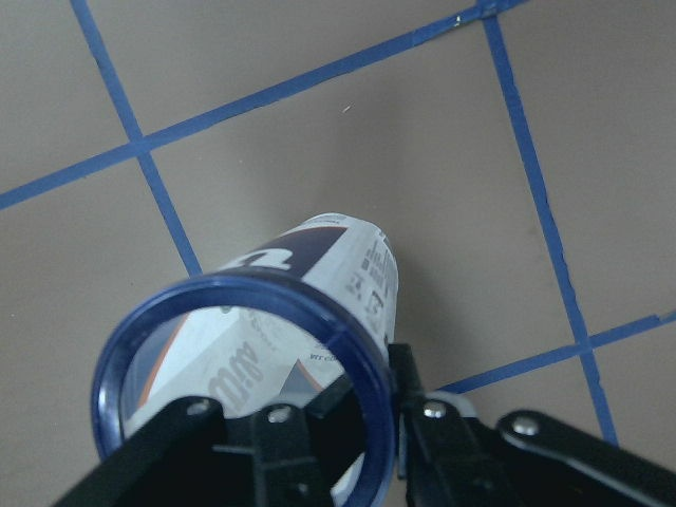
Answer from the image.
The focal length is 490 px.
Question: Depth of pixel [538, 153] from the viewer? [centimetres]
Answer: 32.8 cm

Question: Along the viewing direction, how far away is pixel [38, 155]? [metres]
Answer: 0.331 m

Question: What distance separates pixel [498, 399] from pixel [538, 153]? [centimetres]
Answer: 17.7 cm

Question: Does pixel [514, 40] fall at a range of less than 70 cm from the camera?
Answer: yes

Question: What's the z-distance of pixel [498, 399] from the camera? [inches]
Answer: 14.2 in

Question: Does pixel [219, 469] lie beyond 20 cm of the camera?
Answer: no

